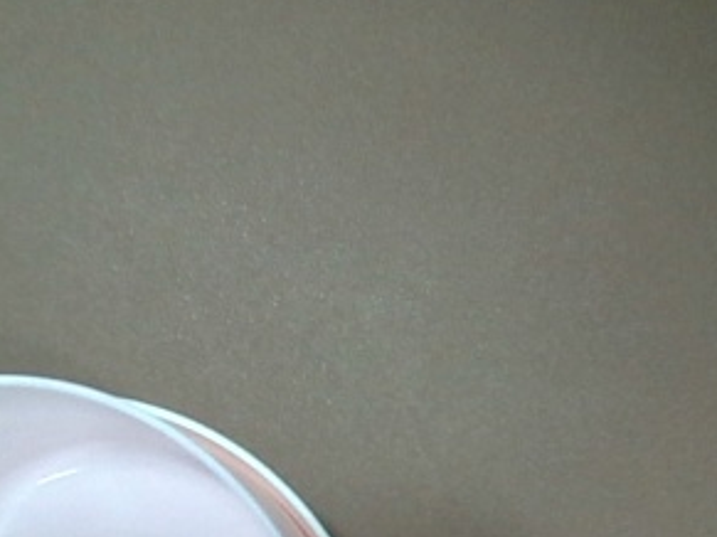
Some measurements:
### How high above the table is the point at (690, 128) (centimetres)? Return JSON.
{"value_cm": 0.0}

